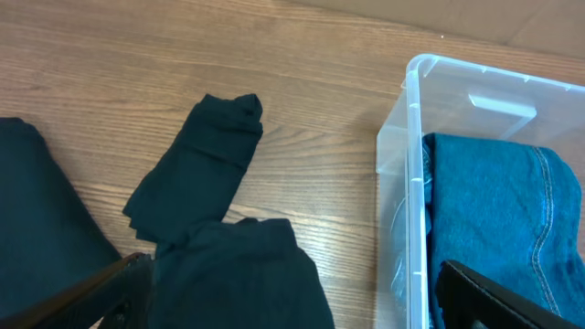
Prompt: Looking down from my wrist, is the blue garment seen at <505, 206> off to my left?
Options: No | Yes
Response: No

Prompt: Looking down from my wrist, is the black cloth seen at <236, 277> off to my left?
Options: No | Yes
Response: Yes

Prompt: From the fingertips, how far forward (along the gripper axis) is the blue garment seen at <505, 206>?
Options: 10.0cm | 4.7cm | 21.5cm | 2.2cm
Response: 21.5cm

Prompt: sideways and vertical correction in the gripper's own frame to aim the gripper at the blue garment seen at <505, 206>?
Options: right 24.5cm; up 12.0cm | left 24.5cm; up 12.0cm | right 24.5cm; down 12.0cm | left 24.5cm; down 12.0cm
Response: right 24.5cm; down 12.0cm

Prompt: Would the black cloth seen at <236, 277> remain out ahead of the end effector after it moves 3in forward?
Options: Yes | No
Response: Yes

